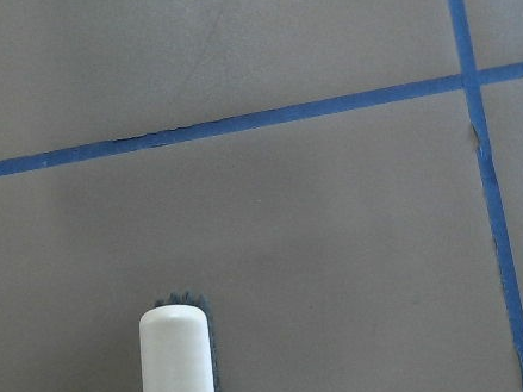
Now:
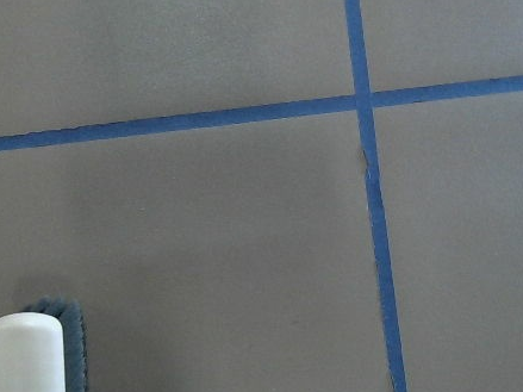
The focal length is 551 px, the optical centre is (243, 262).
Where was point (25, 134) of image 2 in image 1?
[142, 135]
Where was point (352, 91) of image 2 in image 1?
[457, 70]
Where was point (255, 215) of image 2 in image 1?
[370, 198]
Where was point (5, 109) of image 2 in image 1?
[121, 112]
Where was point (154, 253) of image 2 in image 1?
[273, 242]
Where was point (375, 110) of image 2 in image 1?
[483, 87]
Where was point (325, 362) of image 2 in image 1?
[450, 340]
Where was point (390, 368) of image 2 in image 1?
[514, 342]
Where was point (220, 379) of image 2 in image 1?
[347, 362]
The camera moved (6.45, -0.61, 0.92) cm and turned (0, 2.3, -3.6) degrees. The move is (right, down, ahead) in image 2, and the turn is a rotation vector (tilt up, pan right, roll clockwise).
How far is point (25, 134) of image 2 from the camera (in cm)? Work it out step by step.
Same point in image 1: (142, 135)
Lens distortion: small
With the camera's turn undone = (142, 135) rotated by (0, -2.3, 3.6) degrees = (127, 127)
Shift in x = 127 - 25 = 102 px
Pixels from centre = 127 - 243 = -116 px
Depth = (focal length · move right - pixels from centre · move ahead) / shift = (551 · 6.45 - (-116) · 0.92) / 102 = (3553.95 - (-106.72)) / 102 = 3660.67 / 102 = 35.9 cm
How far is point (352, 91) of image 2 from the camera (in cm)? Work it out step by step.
Same point in image 1: (457, 70)
Lens distortion: small
With the camera's turn undone = (457, 70) rotated by (0, -2.3, 3.6) degrees = (443, 86)
Shift in x = 443 - 352 = 91 px
Pixels from centre = 443 - 243 = 200 px
Depth = (focal length · move right - pixels from centre · move ahead) / shift = (551 · 6.45 - 200 · 0.92) / 91 = (3553.95 - 184) / 91 = 3369.95 / 91 = 37.0 cm
